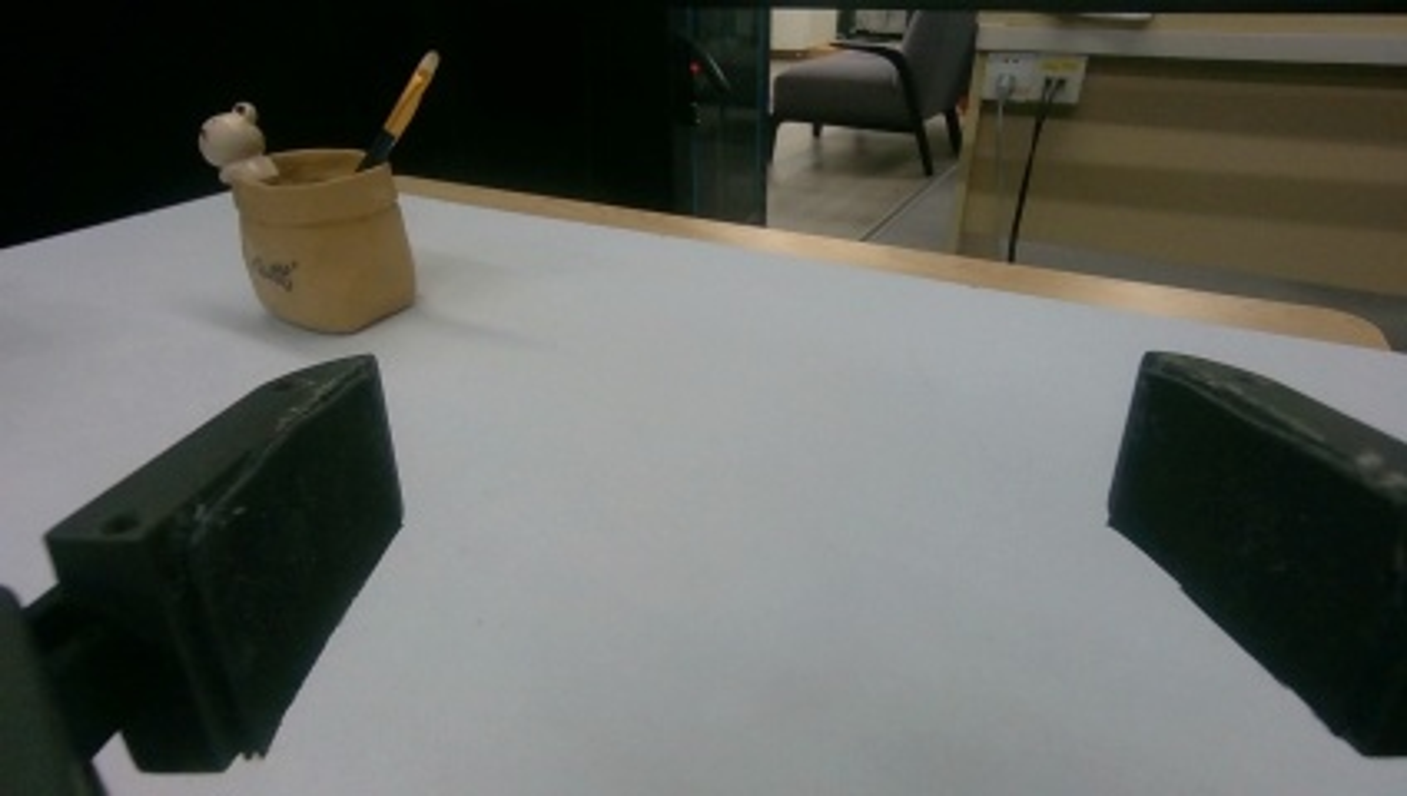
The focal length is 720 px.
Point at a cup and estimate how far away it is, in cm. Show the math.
Position in the image: (323, 243)
Edges: (243, 254), (403, 226)
Apparent span = √((403 - 243)² + (254 - 226)²) = 162 px
Physical span ≈ 7.8 cm
Depth = focal length · physical span / apparent span = 720 · 7.8 / 162 = 34.7 cm
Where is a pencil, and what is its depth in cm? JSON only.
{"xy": [406, 104], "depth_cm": 34.6}
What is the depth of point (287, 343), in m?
0.361
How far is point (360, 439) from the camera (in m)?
0.079
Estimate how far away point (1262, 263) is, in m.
1.308
